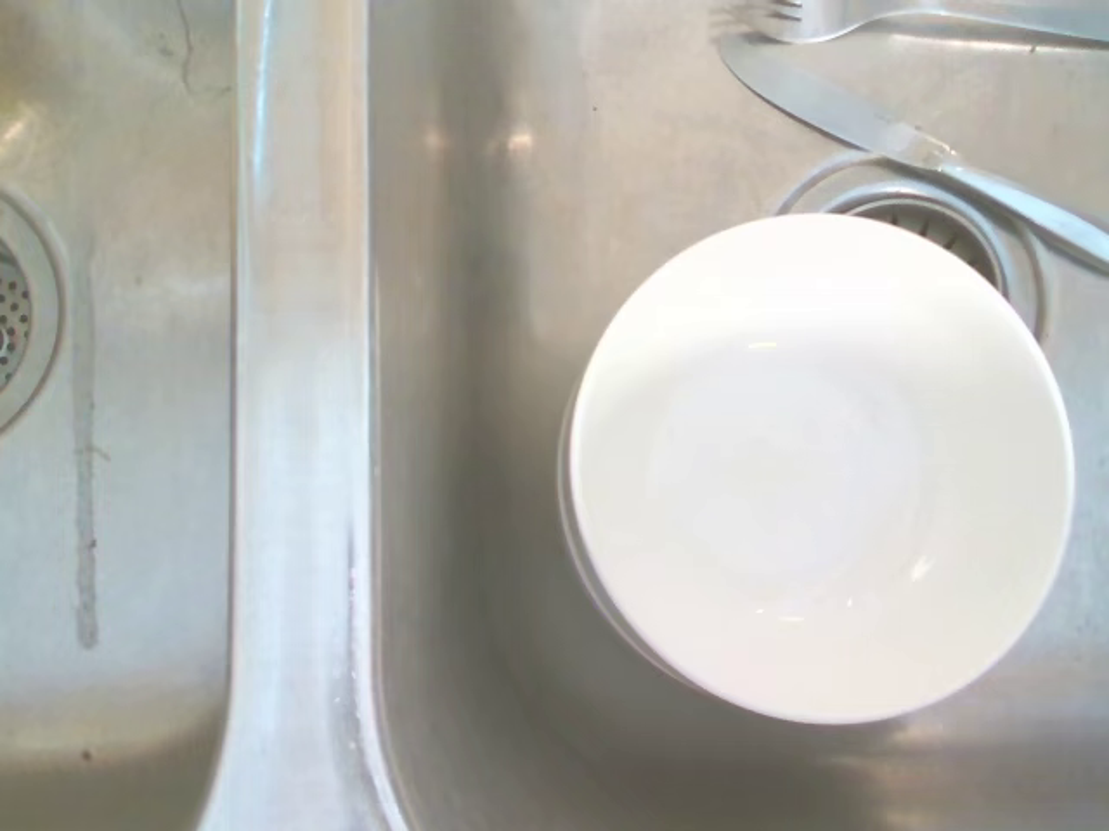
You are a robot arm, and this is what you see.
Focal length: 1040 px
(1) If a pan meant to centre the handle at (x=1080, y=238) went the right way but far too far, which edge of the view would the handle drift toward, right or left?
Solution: left
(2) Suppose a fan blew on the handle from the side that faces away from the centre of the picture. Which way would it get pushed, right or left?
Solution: left
